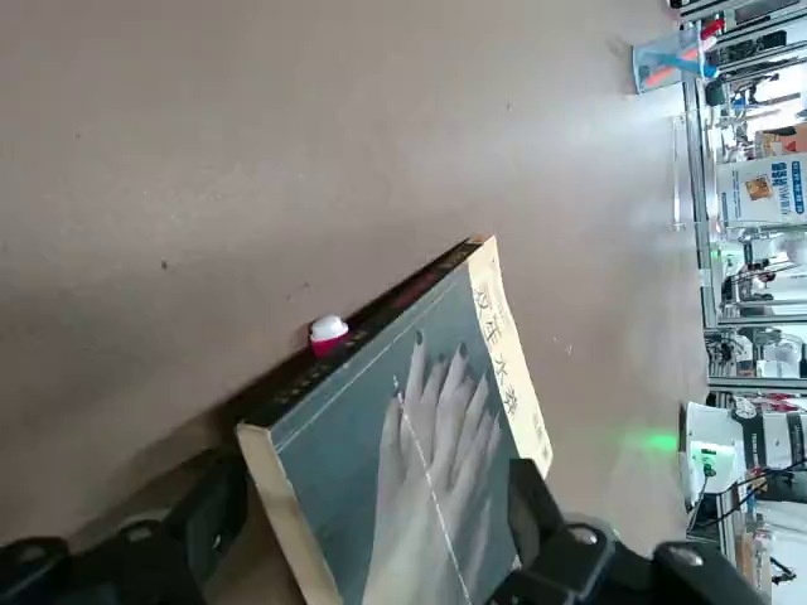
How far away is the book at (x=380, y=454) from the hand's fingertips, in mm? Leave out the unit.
19
